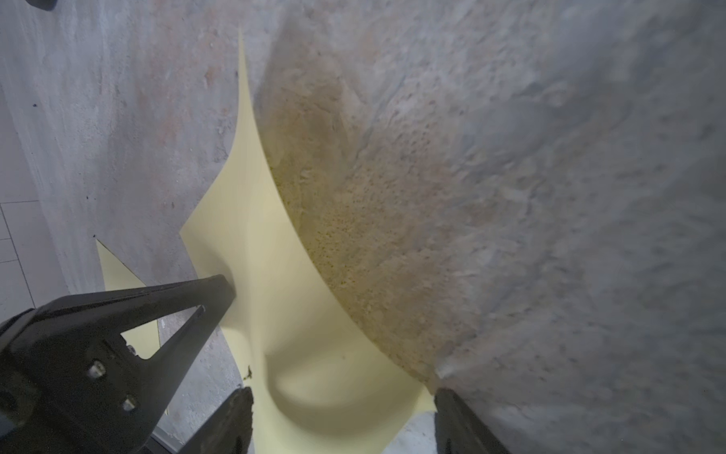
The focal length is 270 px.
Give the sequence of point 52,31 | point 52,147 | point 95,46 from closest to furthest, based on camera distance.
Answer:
point 95,46 < point 52,31 < point 52,147

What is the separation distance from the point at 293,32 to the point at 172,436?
15.05 inches

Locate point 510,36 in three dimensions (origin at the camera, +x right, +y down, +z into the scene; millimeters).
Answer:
(36, -43, 73)

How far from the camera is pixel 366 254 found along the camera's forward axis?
0.103m

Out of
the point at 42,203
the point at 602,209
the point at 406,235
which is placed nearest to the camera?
the point at 602,209

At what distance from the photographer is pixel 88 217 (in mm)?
294

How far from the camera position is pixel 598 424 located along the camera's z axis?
0.074 m

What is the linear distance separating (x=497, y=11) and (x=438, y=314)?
0.262ft

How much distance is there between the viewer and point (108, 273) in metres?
0.291

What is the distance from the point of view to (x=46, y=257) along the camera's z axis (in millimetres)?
479

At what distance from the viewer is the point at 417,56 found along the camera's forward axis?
0.084m

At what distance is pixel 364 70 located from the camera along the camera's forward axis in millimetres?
93

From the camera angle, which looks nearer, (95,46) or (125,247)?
(95,46)

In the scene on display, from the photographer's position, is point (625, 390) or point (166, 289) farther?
point (166, 289)

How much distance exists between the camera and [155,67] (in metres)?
0.160

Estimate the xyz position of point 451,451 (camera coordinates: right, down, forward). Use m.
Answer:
(0.026, 0.063, 0.080)

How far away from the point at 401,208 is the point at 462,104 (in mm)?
33

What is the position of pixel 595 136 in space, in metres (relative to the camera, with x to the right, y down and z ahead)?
(0.052, -0.019, 0.068)

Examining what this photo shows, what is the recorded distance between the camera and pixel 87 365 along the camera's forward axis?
0.103 meters

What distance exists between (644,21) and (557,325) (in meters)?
0.065

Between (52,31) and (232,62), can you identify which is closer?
(232,62)

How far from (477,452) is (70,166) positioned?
0.455 meters

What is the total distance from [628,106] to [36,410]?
20.2cm
